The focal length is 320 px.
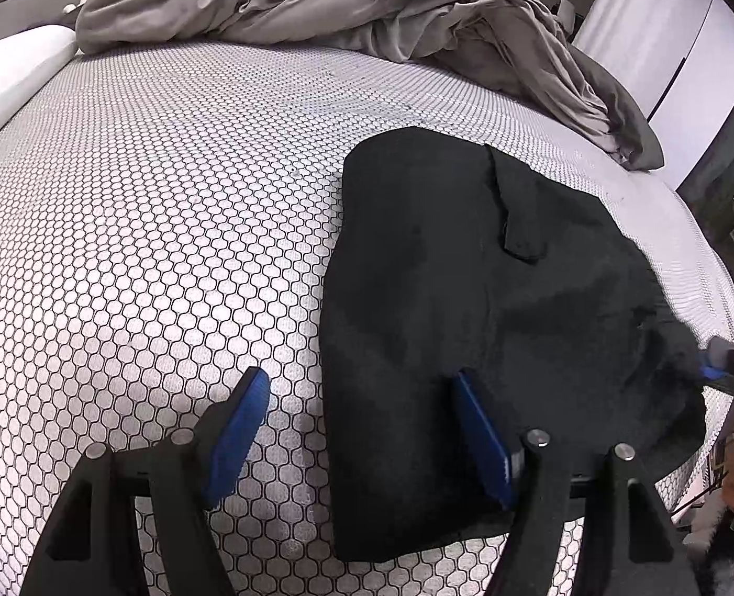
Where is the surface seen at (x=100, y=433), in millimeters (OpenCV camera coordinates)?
(-126, 65, 105)

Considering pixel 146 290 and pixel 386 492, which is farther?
pixel 146 290

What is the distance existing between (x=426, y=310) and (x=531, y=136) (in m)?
0.493

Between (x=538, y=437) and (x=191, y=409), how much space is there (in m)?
0.138

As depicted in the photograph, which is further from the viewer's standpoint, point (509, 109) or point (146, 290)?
point (509, 109)

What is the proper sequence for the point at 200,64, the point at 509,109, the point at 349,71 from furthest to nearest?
the point at 509,109
the point at 349,71
the point at 200,64

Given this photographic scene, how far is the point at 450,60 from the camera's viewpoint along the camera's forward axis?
0.552 metres

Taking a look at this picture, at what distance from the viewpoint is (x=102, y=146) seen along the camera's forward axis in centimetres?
19.5

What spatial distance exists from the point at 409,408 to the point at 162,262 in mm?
156

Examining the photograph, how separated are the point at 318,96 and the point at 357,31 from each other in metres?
0.257

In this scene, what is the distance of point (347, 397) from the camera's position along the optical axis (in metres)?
0.119

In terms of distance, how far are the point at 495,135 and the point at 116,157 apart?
46.5 centimetres

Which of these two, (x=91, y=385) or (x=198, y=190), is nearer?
(x=91, y=385)

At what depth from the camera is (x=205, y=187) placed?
0.201 m

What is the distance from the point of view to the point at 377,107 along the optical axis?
0.346 m

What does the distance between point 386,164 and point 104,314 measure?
0.615 ft

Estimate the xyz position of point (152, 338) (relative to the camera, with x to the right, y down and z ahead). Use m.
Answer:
(-0.109, 0.021, 0.138)

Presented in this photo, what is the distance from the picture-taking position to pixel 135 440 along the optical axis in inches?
4.34

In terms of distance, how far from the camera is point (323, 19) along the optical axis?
35.8 cm

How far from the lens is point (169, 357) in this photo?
0.136 m

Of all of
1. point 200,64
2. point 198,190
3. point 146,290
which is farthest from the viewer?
point 200,64

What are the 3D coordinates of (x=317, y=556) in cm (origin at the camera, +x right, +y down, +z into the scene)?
(-2.1, 11.2, 10.6)

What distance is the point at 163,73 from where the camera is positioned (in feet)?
0.935
